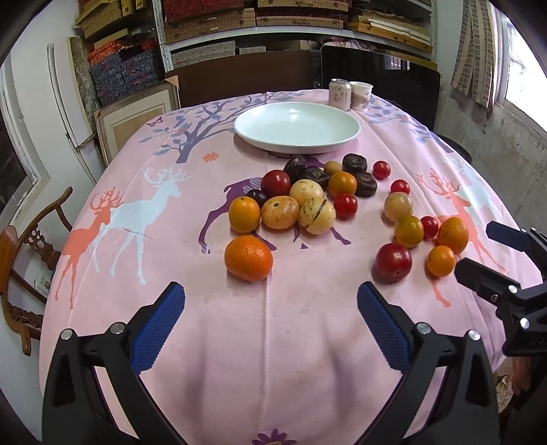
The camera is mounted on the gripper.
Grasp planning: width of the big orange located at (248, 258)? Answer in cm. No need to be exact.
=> Roughly 5 centimetres
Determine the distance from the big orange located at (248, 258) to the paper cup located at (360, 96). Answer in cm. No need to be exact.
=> Roughly 57 centimetres
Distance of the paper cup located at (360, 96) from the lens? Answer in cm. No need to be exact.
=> Roughly 48 centimetres
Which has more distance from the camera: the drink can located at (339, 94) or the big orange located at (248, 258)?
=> The drink can
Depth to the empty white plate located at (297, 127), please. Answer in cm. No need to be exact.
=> Roughly 42 centimetres
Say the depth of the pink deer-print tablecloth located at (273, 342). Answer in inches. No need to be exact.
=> Roughly 6 inches
